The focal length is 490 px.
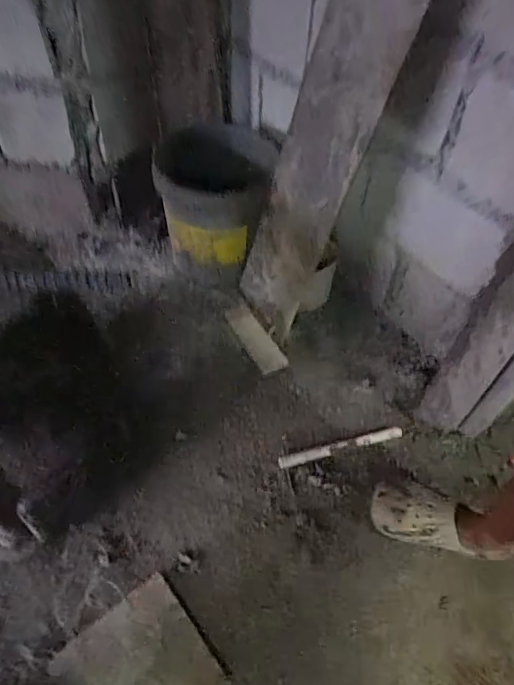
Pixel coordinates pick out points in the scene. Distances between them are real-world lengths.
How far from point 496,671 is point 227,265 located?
1072 millimetres

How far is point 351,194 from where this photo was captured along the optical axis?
1041 mm

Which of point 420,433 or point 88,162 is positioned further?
point 88,162

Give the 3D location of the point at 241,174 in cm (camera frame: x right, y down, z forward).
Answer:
(-3.6, -38.1, 111.6)

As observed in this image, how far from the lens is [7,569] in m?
0.935

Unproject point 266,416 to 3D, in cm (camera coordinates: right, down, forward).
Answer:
(2.3, 17.7, 117.7)

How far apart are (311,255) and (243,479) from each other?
0.550m

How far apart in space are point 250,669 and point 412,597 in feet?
1.093

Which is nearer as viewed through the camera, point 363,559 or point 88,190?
point 363,559

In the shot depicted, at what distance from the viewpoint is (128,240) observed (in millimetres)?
1521

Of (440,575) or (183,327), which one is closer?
(440,575)

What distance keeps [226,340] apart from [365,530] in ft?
1.835

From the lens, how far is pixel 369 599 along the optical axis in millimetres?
936

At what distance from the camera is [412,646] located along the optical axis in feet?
2.899

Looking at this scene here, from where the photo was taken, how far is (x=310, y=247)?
1.178 meters

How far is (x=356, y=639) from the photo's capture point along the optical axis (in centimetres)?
88.7

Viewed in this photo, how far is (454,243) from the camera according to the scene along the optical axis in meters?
1.116

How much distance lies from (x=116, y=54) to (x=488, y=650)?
1390mm

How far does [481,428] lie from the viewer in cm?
105.3

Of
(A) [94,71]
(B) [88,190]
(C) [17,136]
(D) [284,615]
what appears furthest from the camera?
(B) [88,190]

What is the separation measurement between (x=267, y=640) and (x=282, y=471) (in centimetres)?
31.5

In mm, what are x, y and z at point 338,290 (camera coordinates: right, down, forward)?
(210, -134, 1268)

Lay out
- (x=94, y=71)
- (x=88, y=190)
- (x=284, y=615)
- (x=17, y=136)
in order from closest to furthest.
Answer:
(x=284, y=615)
(x=94, y=71)
(x=17, y=136)
(x=88, y=190)
